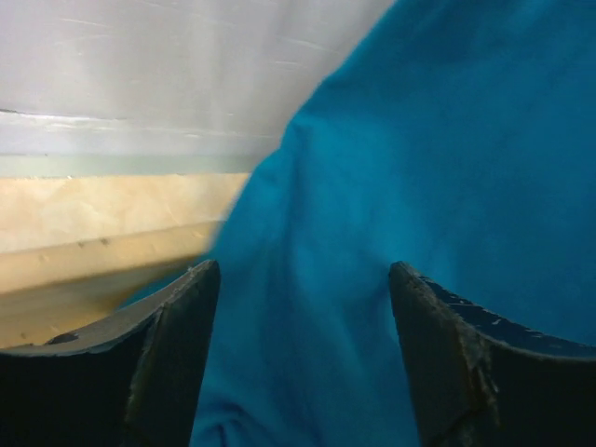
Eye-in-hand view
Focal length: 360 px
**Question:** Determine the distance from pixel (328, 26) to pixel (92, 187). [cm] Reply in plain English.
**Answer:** As the crow flies, pixel (328, 26) to pixel (92, 187) is 18.9 cm.

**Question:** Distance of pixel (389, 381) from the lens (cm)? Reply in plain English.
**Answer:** The z-distance from the camera to pixel (389, 381) is 15.0 cm.

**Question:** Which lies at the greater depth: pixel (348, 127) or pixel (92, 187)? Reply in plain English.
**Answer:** Of the pair pixel (348, 127) and pixel (92, 187), the one farther out is pixel (92, 187).

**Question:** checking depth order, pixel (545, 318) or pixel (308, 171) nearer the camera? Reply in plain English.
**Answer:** For pixel (545, 318) versus pixel (308, 171), closer to the camera is pixel (545, 318).

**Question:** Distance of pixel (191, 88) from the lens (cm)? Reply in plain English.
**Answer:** In this image, the depth of pixel (191, 88) is roughly 25.6 cm.

